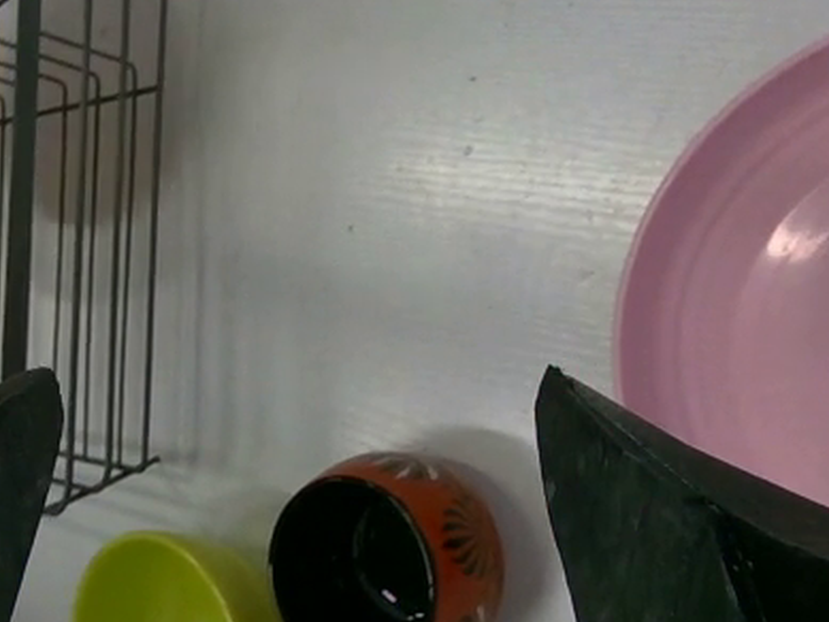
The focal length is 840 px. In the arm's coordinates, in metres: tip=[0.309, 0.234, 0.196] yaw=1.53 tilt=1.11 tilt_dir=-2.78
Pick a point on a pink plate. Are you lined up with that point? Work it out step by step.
Pink plate: pixel (802, 324)
Going straight down, the gripper lands at: (643, 379)
Error right in the image ≈ 0.051 m
Error up in the image ≈ 0.017 m
Image right, in the arm's axes = (cos(yaw), sin(yaw)) = (cos(1.53), sin(1.53)) = (0.041, 0.999)
Image up, in the arm's axes = (-sin(yaw), cos(yaw)) = (-0.999, 0.041)
Move = error right × image right + error up × image up = 0.051 × (0.041, 0.999) + 0.017 × (-0.999, 0.041) = (-0.015, 0.052) m
Target = tip + move = (0.309, 0.234) + (-0.015, 0.052) = (0.294, 0.286) m
Distance to move = √((-0.015)² + 0.052²) = 0.054 m
Lined up (within 0.02 m)? 0.054 ≥ 0.02, so no
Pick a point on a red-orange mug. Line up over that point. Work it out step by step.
Red-orange mug: pixel (384, 548)
Going straight down, the gripper lands at: (643, 379)
Error right in the image ≈ -0.100 m
Error up in the image ≈ -0.069 m
Image right, in the arm's axes = (cos(yaw), sin(yaw)) = (cos(1.53), sin(1.53)) = (0.041, 0.999)
Image up, in the arm's axes = (-sin(yaw), cos(yaw)) = (-0.999, 0.041)
Move = error right × image right + error up × image up = -0.100 × (0.041, 0.999) + (-0.069) × (-0.999, 0.041) = (0.065, -0.103) m
Target = tip + move = (0.309, 0.234) + (0.065, -0.103) = (0.374, 0.131) m
Distance to move = √(0.065² + (-0.103)²) = 0.122 m
Already lined up (within 0.02 m)? 0.122 ≥ 0.02, so no
